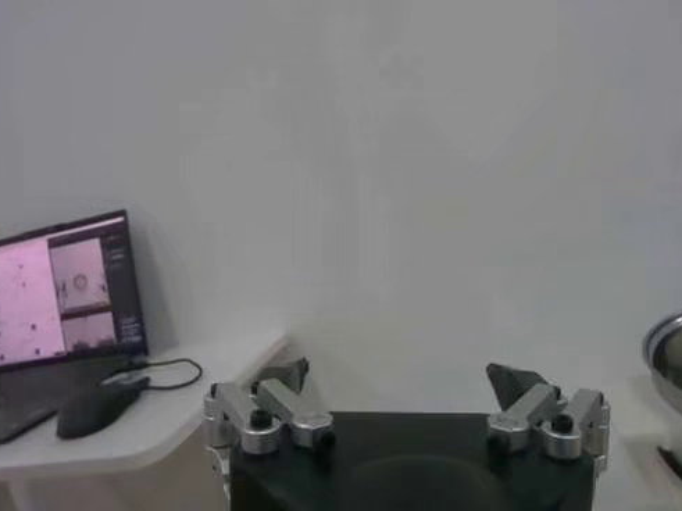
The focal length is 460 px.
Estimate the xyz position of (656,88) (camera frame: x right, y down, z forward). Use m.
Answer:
(0.429, -0.228, 0.588)

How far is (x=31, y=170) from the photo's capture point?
902mm

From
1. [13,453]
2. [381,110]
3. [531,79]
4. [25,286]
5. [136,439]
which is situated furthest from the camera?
[25,286]

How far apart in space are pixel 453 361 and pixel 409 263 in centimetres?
17.1

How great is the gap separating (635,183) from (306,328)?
546mm

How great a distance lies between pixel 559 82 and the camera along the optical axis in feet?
2.048

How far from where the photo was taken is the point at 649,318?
2.046ft

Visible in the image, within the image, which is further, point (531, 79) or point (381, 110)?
point (381, 110)

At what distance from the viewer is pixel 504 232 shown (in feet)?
2.193

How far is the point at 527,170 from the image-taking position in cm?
65.0

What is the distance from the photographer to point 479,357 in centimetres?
69.9

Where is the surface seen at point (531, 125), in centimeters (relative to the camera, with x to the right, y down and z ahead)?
(27.5, -18.7, 64.2)

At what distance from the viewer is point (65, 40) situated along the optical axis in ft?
2.786

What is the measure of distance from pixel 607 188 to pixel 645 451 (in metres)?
0.394

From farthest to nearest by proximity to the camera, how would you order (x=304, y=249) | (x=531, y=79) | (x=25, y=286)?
(x=25, y=286) > (x=304, y=249) > (x=531, y=79)

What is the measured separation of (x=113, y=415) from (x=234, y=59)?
55.6cm

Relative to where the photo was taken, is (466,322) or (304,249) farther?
(304,249)

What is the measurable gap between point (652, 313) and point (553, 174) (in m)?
0.247

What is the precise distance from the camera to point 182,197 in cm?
81.7

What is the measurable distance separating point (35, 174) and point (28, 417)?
0.491m

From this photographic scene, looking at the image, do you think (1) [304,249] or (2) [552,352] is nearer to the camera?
(2) [552,352]

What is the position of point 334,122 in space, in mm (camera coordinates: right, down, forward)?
(-9, -208, 726)

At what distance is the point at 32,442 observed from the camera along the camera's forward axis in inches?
21.45
